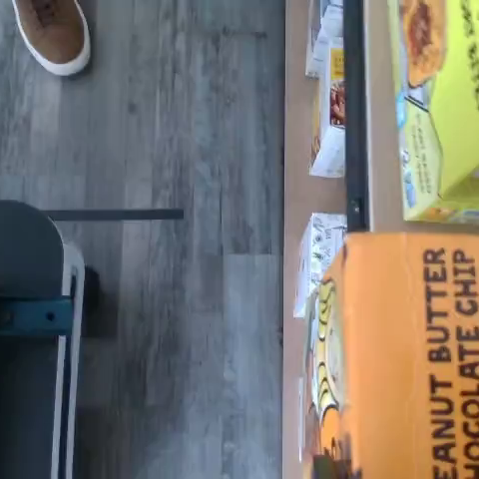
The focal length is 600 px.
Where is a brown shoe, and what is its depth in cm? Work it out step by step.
Pixel: (52, 25)
Endpoints: (25, 41), (86, 27)
Size in pixels = √((86 − 25)² + (41 − 27)²) = 63 px
True size ≈ 10.7 cm
Distance = focal length × true size / size in pixels = 600 × 10.7 / 63 = 101.9 cm
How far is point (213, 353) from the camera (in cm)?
99.4
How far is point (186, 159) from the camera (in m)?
1.068
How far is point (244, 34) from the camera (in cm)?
112.9
